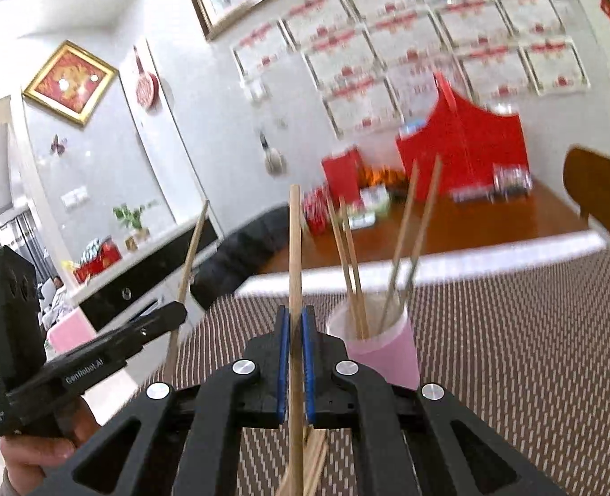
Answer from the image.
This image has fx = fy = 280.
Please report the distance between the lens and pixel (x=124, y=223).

approx. 1.192 metres

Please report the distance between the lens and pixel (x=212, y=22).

approx. 0.910 metres

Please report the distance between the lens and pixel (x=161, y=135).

approx. 1.343 metres

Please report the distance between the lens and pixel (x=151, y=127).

approx. 1.339 metres

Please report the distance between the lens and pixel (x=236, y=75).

approx. 1.026 metres

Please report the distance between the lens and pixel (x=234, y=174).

approx. 1.294 metres

